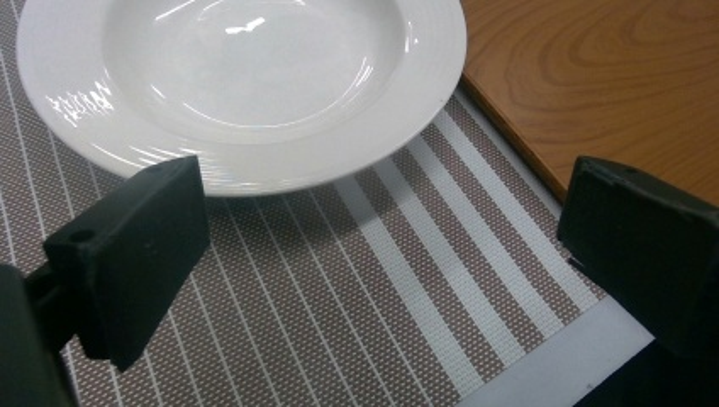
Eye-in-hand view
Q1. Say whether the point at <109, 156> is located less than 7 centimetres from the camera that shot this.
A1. no

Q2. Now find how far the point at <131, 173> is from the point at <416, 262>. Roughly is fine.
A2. It comes to 12 centimetres.

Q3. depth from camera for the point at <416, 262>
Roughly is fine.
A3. Looks like 17 centimetres.

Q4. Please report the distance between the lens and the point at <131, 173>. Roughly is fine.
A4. That's 14 centimetres.

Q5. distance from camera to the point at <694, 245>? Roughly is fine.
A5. That's 6 centimetres.

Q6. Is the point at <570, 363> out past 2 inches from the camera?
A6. yes

